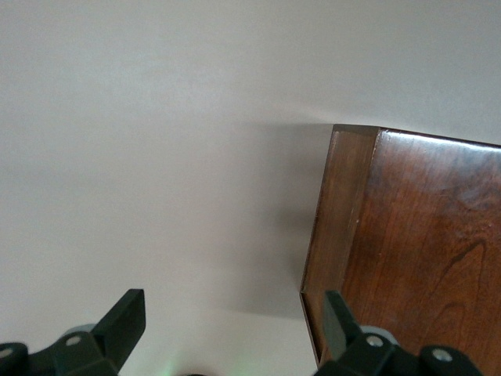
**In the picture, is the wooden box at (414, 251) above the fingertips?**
Yes.

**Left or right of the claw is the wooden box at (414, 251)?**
right

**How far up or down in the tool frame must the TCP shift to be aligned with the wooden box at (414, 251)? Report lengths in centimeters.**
Shift 3.1 centimeters down.

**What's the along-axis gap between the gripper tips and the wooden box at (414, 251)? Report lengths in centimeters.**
Roughly 21.1 centimeters ahead of the tips.

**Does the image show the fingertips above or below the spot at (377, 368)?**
The fingertips appear above the spot at (377, 368) in the image.

